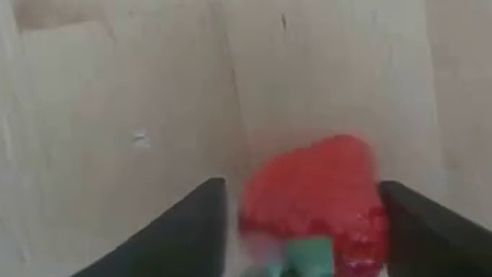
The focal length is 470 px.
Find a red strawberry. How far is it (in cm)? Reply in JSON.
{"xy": [311, 197], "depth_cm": 9.5}
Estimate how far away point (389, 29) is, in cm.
11.4
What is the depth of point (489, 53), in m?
0.12
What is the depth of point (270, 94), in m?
0.12
